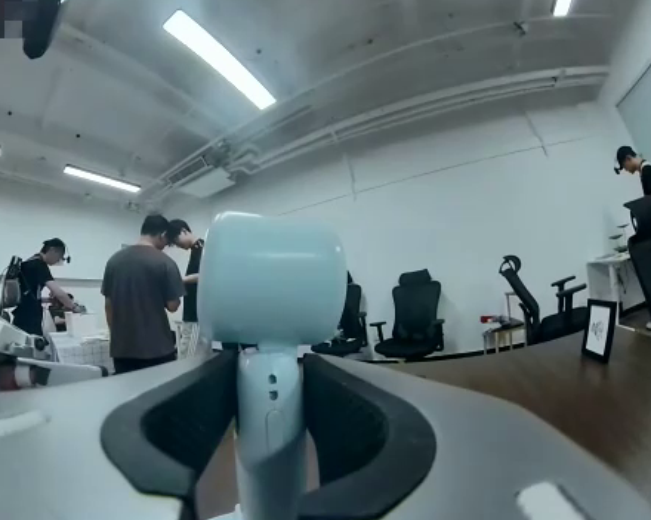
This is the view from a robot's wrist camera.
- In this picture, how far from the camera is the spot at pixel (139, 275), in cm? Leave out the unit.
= 103.7
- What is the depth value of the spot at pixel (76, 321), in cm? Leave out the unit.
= 114.3
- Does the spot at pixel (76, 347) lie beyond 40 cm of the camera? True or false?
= True
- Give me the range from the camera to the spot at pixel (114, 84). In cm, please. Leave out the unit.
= 129.1
